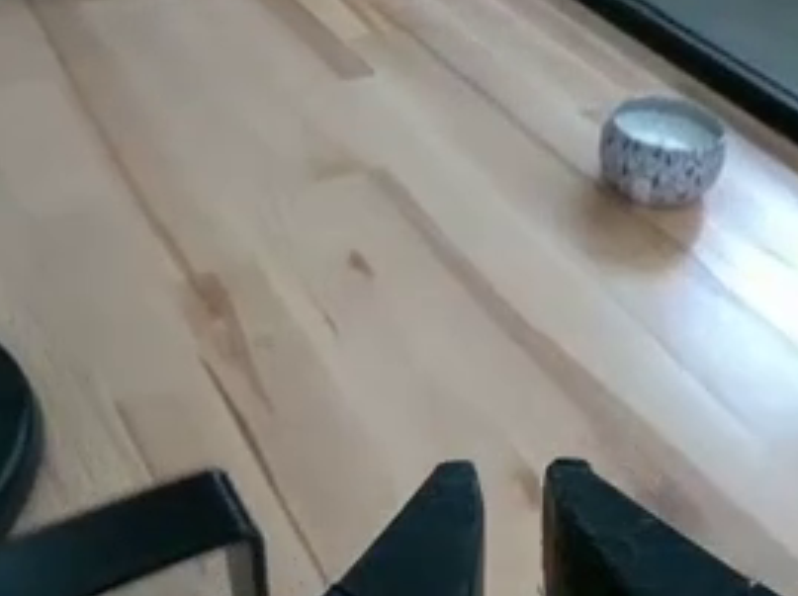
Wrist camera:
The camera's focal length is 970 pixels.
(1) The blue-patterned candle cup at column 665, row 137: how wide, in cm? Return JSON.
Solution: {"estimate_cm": 6.1}
